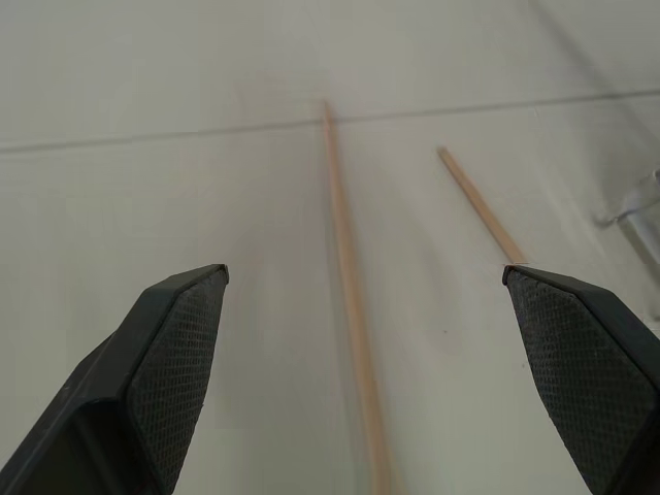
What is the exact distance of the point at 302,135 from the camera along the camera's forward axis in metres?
0.216

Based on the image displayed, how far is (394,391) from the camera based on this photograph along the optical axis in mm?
165

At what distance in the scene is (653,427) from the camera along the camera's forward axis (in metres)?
0.057

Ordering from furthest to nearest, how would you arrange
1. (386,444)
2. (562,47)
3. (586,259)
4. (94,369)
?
(562,47)
(586,259)
(386,444)
(94,369)

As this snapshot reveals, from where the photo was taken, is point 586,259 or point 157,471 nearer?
point 157,471

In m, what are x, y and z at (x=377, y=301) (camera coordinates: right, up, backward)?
(0.021, -0.024, -0.183)

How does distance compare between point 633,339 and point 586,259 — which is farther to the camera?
point 586,259

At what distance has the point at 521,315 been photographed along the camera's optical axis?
0.317 feet

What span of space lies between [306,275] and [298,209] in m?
0.034

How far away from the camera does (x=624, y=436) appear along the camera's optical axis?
0.062m

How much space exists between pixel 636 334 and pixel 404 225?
141 mm

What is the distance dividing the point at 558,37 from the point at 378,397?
0.274 metres

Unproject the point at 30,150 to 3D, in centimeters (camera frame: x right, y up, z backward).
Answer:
(-14.2, 4.7, -18.9)

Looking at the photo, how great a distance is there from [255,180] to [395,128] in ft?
0.280

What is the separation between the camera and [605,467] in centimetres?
6.6

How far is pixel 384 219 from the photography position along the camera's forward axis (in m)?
0.202

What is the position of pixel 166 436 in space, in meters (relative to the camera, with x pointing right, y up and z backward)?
(-0.027, -0.031, -0.067)

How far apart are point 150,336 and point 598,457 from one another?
7.7 cm

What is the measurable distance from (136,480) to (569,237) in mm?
222

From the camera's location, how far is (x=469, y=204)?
21.3cm

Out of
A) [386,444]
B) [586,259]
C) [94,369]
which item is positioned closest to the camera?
[94,369]

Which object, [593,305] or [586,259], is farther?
[586,259]

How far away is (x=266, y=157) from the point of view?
20.8cm
